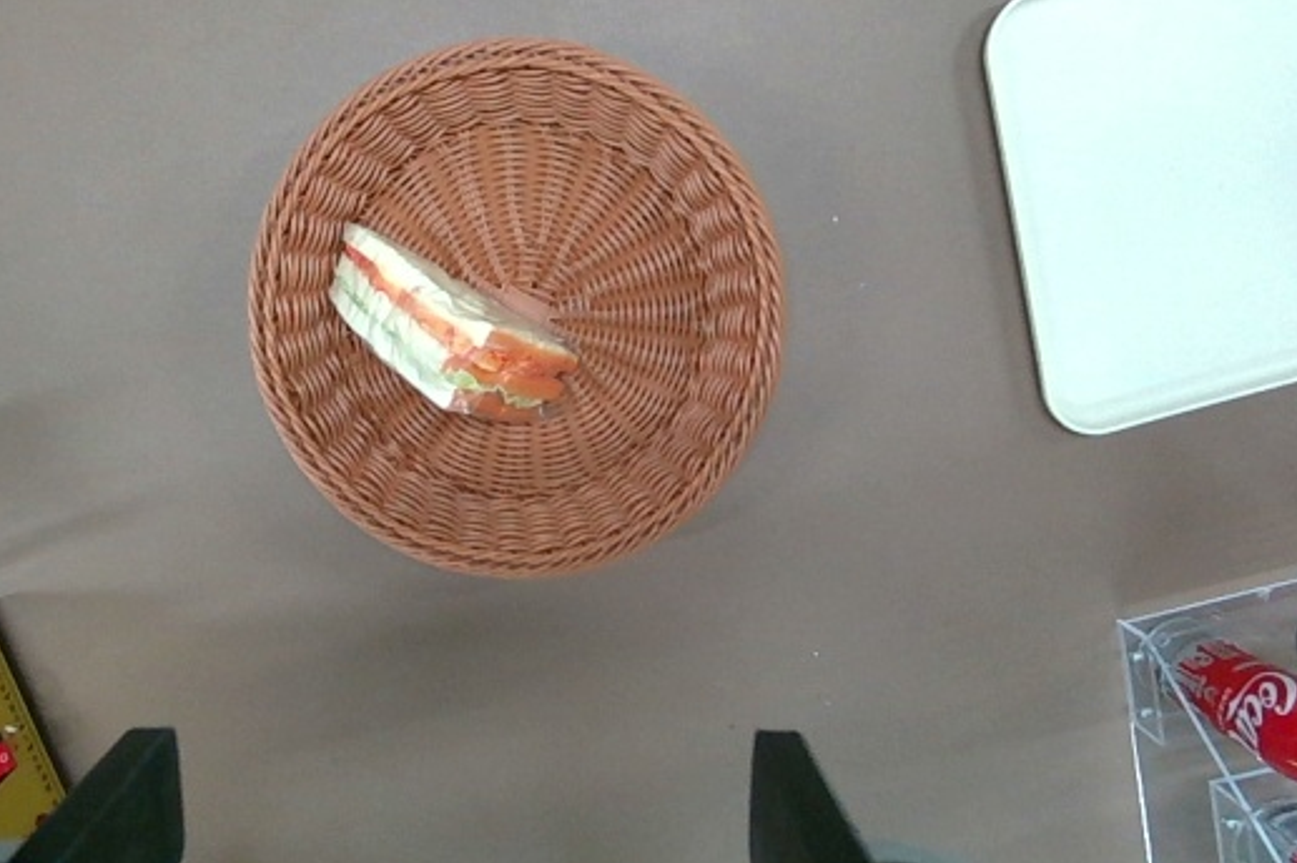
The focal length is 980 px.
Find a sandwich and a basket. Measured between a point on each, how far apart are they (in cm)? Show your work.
Sandwich: at (447, 324), depth ~ 47.1 cm
Basket: at (638, 450), depth ~ 58.4 cm
Offset across the image ~ 12.0 cm
Depth offset = 58.4 - 47.1 = 11.3 cm
Distance = sqrt(offset across the image**2 + depth offset**2) = sqrt(12.0**2 + 11.3**2) = 16.5 cm
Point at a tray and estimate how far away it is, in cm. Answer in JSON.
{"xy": [1180, 169], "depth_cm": 57.1}
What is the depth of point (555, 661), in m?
0.63
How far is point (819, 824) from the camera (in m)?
0.12
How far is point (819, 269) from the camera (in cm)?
58.2
